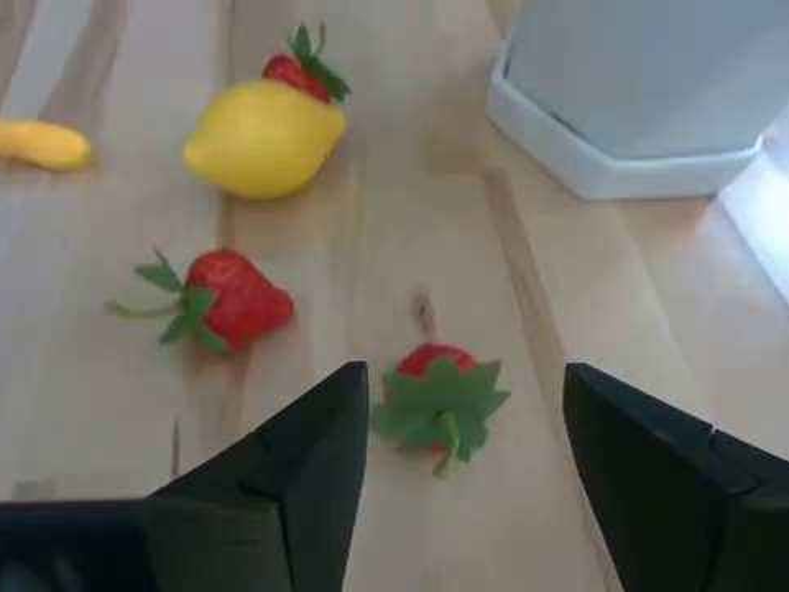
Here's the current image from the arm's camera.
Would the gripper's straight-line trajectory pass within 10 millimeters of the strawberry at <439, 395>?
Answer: no
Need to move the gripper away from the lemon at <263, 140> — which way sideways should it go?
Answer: right
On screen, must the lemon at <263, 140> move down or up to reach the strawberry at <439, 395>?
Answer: down
